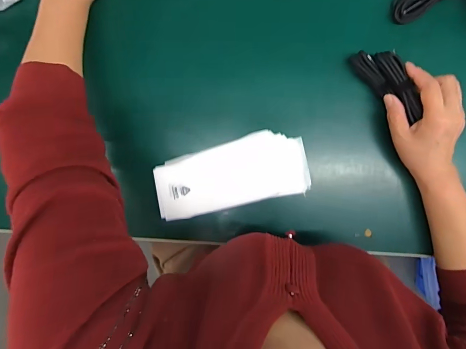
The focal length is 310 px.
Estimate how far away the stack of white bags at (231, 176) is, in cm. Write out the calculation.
Edge pixels: (155, 189), (306, 157)
Real span: about 22.3 cm
Apparent span = sqrt((306 - 155)^2 + (189 - 157)^2) = 154 px
Depth = focal length * real span / apparent span = 310 * 22.3 / 154 = 44.9 cm
